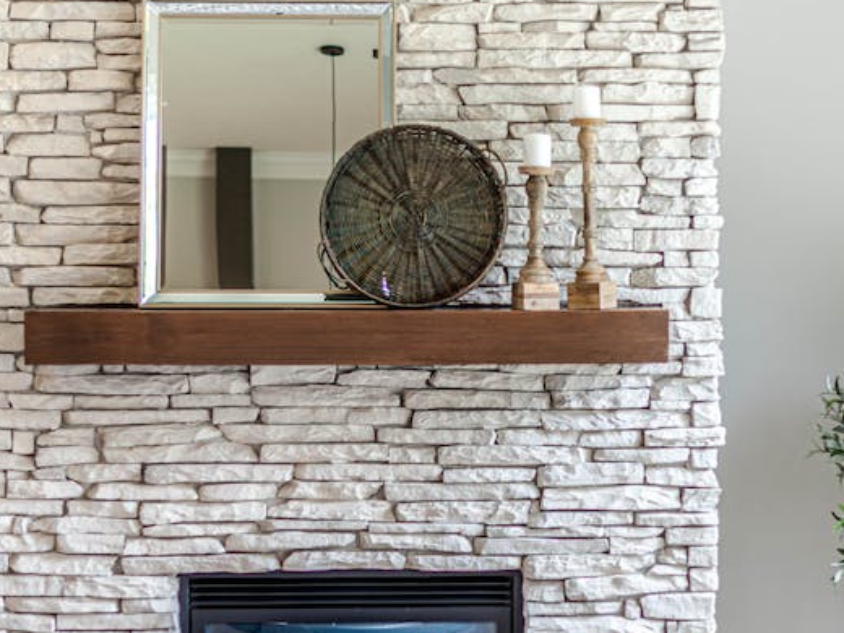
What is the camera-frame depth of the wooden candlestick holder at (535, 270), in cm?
368.2
